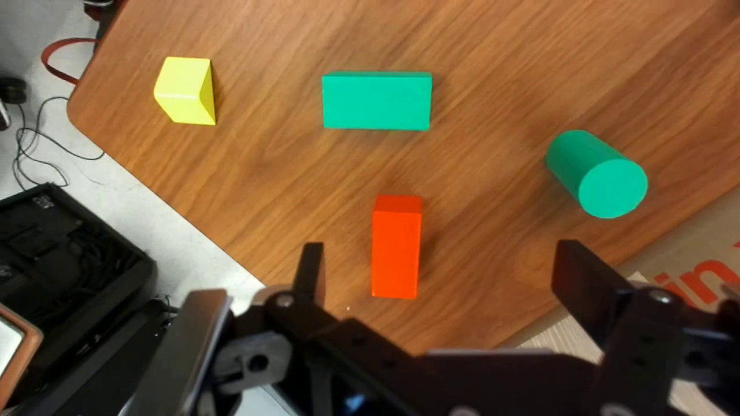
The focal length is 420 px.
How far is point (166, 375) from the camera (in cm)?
8.5
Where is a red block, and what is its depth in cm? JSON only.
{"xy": [395, 252], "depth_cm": 27.1}
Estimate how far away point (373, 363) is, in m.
0.083
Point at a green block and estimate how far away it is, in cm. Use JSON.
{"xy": [376, 101], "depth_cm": 24.3}
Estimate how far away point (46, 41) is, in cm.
105.5
